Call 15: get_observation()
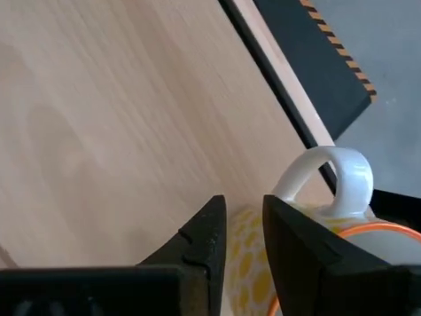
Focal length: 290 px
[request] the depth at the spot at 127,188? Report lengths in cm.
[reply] About 18.7 centimeters.
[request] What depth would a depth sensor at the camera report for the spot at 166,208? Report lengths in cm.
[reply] About 19.3 centimeters.
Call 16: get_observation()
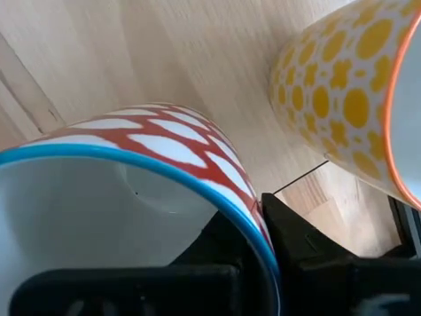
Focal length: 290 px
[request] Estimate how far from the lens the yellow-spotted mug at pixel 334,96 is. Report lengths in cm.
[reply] About 10.1 centimeters.
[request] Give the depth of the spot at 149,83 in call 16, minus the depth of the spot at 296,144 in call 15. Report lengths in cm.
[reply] -4.5 centimeters.
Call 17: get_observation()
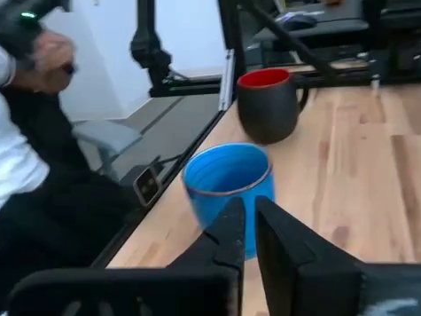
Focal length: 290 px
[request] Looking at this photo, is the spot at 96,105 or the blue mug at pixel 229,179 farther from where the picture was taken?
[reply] The spot at 96,105.
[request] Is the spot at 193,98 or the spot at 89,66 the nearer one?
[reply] The spot at 193,98.
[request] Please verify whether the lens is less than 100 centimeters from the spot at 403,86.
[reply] Yes.
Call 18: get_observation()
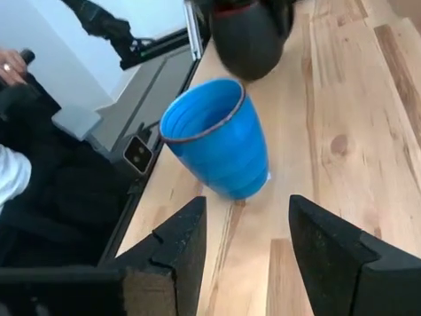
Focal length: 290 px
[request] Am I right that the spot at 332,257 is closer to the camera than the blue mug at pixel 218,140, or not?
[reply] Yes.
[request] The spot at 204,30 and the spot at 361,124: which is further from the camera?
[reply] The spot at 204,30.
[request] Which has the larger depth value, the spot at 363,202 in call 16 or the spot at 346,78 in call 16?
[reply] The spot at 363,202 in call 16.
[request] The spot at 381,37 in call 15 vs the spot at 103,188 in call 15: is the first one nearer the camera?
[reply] No.
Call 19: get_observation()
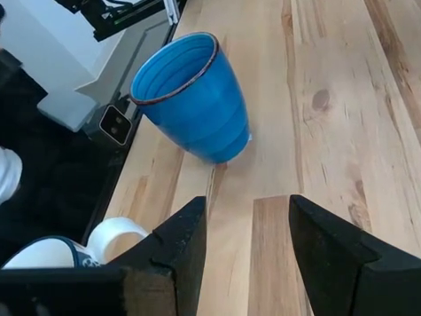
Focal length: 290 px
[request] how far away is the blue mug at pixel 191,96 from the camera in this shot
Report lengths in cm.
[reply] About 22.1 centimeters.
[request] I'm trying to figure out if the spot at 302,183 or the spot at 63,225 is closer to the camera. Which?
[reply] The spot at 302,183.
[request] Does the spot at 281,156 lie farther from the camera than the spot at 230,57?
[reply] No.
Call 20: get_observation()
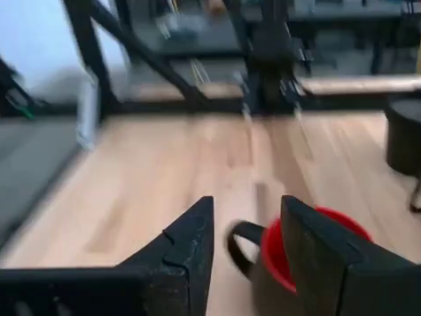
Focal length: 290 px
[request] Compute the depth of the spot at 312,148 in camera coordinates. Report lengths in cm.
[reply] About 51.3 centimeters.
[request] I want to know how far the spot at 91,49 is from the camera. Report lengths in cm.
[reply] About 57.3 centimeters.
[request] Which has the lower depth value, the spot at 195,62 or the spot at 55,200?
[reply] The spot at 55,200.
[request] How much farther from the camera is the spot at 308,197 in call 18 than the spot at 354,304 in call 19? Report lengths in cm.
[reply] 20.5 centimeters.
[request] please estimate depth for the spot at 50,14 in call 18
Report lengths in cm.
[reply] About 271.7 centimeters.
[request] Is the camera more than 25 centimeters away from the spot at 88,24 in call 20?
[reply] Yes.
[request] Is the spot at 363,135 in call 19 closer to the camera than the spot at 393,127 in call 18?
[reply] Yes.
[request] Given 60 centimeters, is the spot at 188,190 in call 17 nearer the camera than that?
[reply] Yes.
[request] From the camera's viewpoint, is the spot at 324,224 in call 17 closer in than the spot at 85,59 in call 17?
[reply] Yes.
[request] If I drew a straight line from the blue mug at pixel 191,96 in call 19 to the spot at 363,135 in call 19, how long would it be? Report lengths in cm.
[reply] About 14.7 centimeters.
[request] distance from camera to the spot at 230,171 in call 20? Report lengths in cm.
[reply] About 47.9 centimeters.
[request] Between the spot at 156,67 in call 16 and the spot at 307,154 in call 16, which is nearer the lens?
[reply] The spot at 156,67 in call 16.
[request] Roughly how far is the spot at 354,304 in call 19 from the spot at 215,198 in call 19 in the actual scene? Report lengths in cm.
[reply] About 21.4 centimeters.
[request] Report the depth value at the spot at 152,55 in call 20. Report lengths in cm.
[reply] About 60.7 centimeters.
